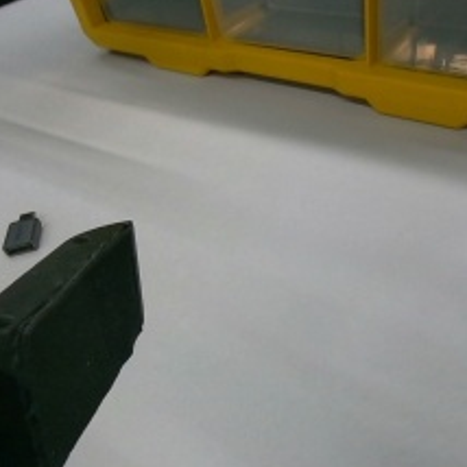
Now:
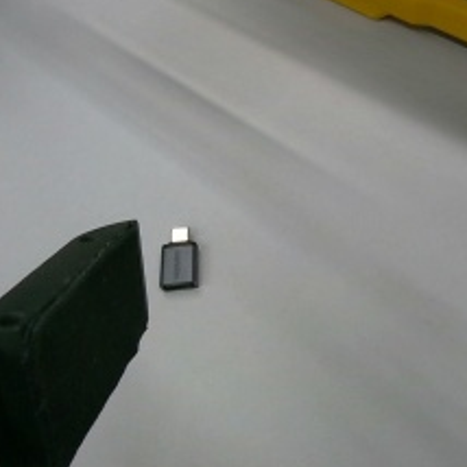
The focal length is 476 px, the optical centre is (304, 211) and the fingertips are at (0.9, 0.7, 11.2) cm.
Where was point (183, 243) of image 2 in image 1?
[26, 219]
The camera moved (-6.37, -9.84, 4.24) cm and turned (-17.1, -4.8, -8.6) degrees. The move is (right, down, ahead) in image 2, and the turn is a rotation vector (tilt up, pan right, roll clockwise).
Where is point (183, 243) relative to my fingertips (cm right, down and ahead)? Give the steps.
In image 1: (26, 219)
Lens distortion: small
Corrected for the turn = (26, 219) rotated by (17.1, 4.8, 8.6) degrees = (77, 37)
Shift in y = 37 − 243 = -206 px
Pixels from centre = 37 − 211 = -174 px
Depth = (focal length × move down − pixels from centre × move ahead) / shift = (476 × (-9.84) − (-174) × 4.24) / (-206) = (-4683.84 − (-737.76)) / (-206) = -3946.08 / (-206) = 19.2 cm
Right of the camera = (x − centre x) × depth / focal length = (183 − 304) × 19.2 / 476 = -4.9 cm
Down from the camera = (y − centre y) × depth / focal length = (243 − 211) × 19.2 / 476 = 1.3 cm
From the fingertips = (right, down, depth) − fingertips = (-4.9, 1.3, 19.2) − (0.9, 0.7, 11.2) = (-5.8, 0.6, 8.0) cm
If I closed now, would that point be between the fingertips? no
